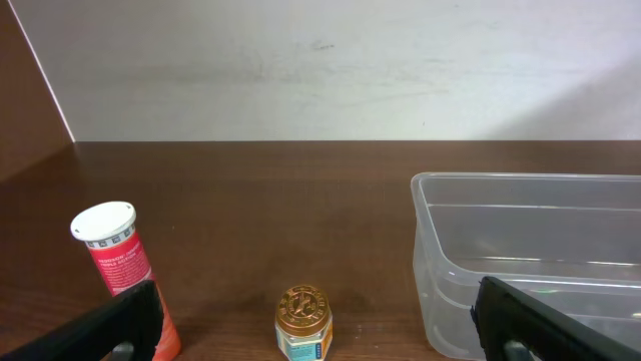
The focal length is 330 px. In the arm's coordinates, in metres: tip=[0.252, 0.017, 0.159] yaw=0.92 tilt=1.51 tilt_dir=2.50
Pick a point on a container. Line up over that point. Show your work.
Container: pixel (539, 231)
Going straight down, the gripper lands: below the picture
Offset right in the picture ≈ 0.210 m
Offset up in the picture ≈ 0.185 m
Picture right, in the arm's axes = (cos(yaw), sin(yaw)) = (cos(0.92), sin(0.92)) = (0.606, 0.796)
Picture up, in the arm's axes = (-sin(yaw), cos(yaw)) = (-0.796, 0.606)
Move = offset right * picture right + offset up * picture up = 0.210 * (0.606, 0.796) + 0.185 * (-0.796, 0.606) = (-0.020, 0.279) m
Goal = tip + move = (0.252, 0.017) + (-0.020, 0.279) = (0.232, 0.296) m
Distance to move = sqrt((-0.020)^2 + 0.279^2) = 0.280 m
Lined up before moving (within 0.02 m)? 0.280 >= 0.02, so no
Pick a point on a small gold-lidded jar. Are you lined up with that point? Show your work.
Small gold-lidded jar: pixel (303, 312)
Going straight down, the gripper lands: below the picture
Offset right in the picture ≈ -0.015 m
Offset up in the picture ≈ 0.093 m
Picture right, in the arm's axes = (cos(yaw), sin(yaw)) = (cos(0.92), sin(0.92)) = (0.606, 0.796)
Picture up, in the arm's axes = (-sin(yaw), cos(yaw)) = (-0.796, 0.606)
Move = offset right * picture right + offset up * picture up = -0.015 * (0.606, 0.796) + 0.093 * (-0.796, 0.606) = (-0.083, 0.044) m
Goal = tip + move = (0.252, 0.017) + (-0.083, 0.044) = (0.169, 0.061) m
Distance to move = sqrt((-0.083)^2 + 0.044^2) = 0.094 m
Lined up (within 0.02 m)? 0.094 >= 0.02, so no
